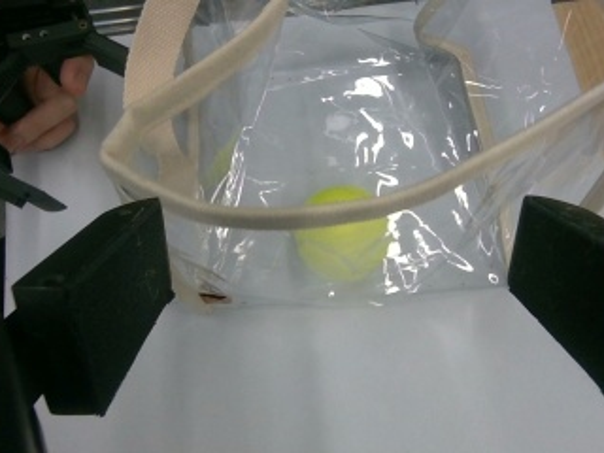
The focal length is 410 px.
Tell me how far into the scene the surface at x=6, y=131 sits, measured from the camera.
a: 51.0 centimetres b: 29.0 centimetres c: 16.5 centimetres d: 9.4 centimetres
b: 29.0 centimetres
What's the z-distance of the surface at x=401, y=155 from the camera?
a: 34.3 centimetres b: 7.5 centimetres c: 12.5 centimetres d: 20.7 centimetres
a: 34.3 centimetres
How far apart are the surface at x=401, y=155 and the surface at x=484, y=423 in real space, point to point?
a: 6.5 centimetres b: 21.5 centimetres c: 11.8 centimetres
b: 21.5 centimetres
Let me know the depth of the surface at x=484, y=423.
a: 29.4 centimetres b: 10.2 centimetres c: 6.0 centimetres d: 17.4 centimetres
a: 29.4 centimetres
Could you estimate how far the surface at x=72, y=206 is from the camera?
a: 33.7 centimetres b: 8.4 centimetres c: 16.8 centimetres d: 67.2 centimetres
a: 33.7 centimetres
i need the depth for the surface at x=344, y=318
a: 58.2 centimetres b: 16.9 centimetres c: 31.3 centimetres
c: 31.3 centimetres
